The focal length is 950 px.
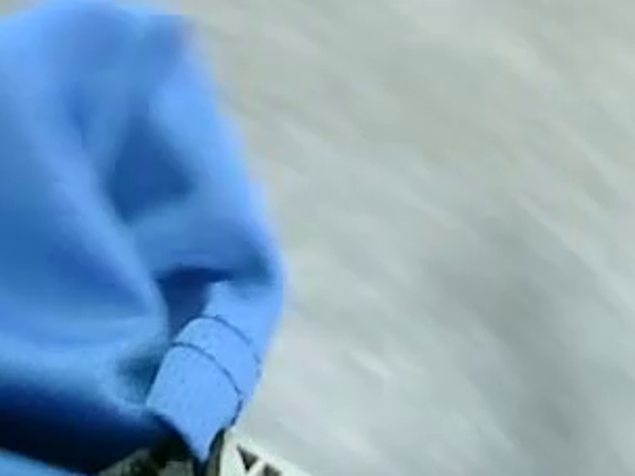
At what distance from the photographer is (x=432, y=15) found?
1.043 feet

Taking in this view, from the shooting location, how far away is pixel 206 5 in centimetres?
29.7

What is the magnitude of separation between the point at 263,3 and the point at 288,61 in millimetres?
20

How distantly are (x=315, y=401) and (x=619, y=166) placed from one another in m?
0.130

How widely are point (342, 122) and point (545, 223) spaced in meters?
0.072

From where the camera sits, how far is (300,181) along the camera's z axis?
28.8 centimetres

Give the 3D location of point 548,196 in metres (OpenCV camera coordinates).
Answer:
(0.072, -0.013, 0.312)

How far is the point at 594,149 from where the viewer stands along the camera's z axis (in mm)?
321

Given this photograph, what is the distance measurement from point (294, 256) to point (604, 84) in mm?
124

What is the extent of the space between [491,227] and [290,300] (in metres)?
0.070

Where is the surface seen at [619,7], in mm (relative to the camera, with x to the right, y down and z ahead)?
(100, -77, 338)

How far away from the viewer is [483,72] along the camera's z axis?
0.317 m

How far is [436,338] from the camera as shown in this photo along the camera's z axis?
0.287 meters

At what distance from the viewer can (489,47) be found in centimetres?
32.0

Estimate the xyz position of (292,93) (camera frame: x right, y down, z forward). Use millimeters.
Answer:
(-8, -44, 296)

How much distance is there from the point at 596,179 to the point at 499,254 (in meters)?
0.044

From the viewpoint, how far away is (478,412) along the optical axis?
0.284 metres

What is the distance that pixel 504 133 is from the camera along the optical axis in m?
0.313
